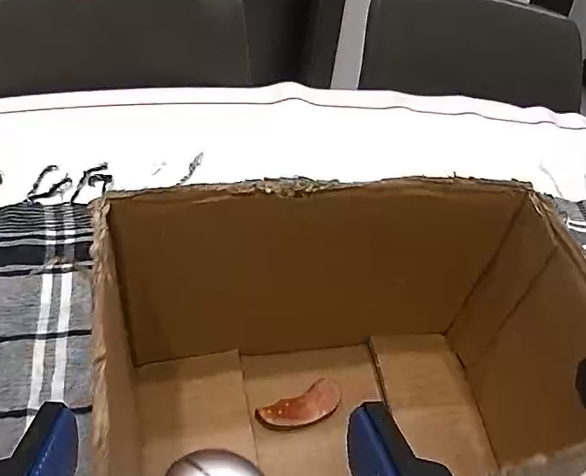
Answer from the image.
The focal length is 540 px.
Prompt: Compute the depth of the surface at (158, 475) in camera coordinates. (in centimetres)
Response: It's about 28.0 cm away.

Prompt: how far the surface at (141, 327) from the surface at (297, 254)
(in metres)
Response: Somewhere around 0.100 m.

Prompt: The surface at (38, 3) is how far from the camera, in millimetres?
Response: 516 mm.

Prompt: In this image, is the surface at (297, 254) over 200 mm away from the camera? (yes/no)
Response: Yes.

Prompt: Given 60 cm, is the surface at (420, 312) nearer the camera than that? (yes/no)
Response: Yes.

